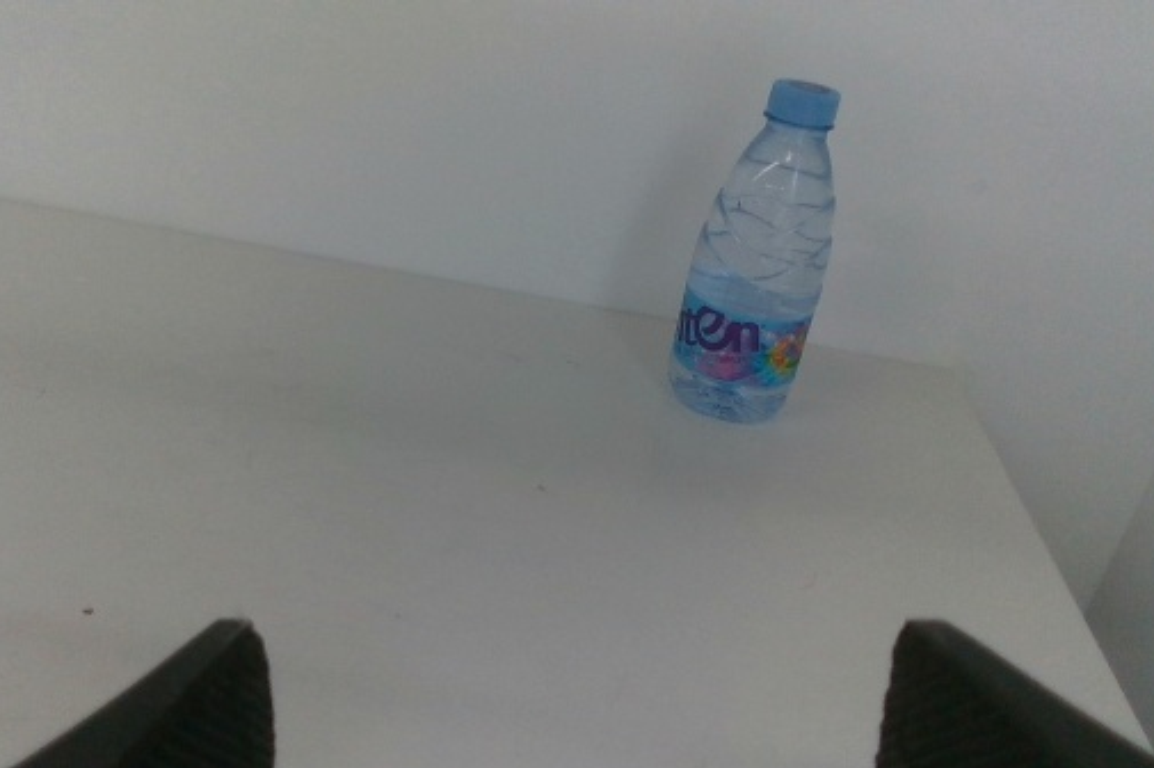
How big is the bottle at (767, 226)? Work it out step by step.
True size ≈ 16.8 cm
Edge pixels: (722, 419), (801, 83)
Size in pixels = sqrt((801 - 722)^2 + (419 - 83)^2) = 345 px
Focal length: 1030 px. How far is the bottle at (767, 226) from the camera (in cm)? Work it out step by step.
Distance = focal length * true size / size in pixels = 1030 * 16.8 / 345 = 50.2 cm
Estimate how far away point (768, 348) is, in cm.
51.6
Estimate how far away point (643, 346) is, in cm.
61.5
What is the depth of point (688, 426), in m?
0.537
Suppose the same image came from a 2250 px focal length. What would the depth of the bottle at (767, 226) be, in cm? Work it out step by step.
Distance = focal length * true size / size in pixels = 2250 * 16.8 / 345 = 109.6 cm
